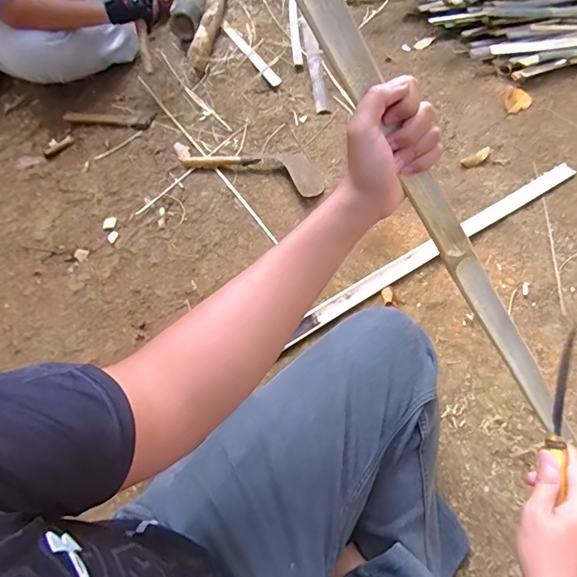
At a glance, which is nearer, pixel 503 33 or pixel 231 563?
pixel 231 563

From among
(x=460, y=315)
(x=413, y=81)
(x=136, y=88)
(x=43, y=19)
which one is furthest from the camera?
(x=136, y=88)

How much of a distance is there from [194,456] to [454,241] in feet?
1.321

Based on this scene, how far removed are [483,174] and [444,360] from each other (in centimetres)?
52.8

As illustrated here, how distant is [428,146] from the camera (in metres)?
0.373

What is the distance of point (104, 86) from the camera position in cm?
139.1

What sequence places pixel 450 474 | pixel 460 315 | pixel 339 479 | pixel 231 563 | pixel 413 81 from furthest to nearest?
pixel 460 315 → pixel 450 474 → pixel 339 479 → pixel 231 563 → pixel 413 81

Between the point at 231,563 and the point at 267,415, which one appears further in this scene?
the point at 267,415

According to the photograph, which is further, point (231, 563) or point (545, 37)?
point (545, 37)

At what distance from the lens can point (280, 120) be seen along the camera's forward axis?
122.2 cm

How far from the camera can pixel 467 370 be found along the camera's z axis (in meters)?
0.786

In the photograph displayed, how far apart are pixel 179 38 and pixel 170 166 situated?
26.44 inches

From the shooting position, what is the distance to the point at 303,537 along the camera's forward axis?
0.487 m

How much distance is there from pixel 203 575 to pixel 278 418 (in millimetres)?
178

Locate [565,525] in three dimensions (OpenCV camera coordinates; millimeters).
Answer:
(246, 208, 381)

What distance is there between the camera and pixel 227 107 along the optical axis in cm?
129.5

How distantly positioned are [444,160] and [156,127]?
0.833 meters

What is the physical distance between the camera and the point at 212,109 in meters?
1.304

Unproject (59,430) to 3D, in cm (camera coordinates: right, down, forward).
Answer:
(-14.0, 8.6, 28.7)

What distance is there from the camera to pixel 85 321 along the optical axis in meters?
0.952

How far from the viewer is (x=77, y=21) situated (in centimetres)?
120.5

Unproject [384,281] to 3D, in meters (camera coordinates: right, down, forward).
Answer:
(0.204, -0.016, 0.894)

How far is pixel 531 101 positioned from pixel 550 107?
0.178 ft
